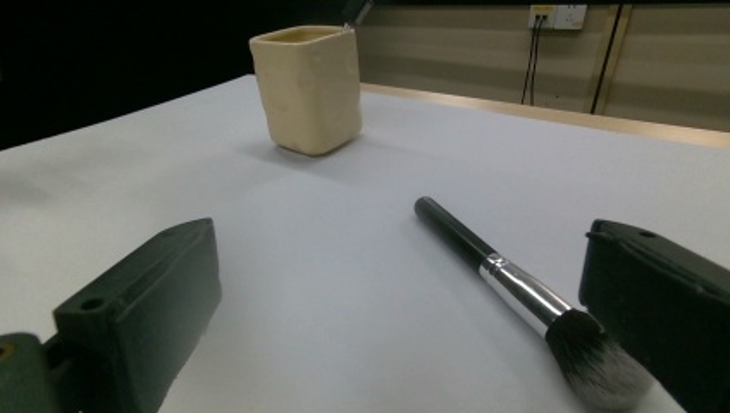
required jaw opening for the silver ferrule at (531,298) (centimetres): 1.8
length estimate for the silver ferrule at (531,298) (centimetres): 4.8
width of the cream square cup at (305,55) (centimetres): 9.5
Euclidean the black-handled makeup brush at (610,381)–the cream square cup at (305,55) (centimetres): 29.8
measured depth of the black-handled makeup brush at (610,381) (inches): 5.7
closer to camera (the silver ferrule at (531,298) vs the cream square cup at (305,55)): silver ferrule
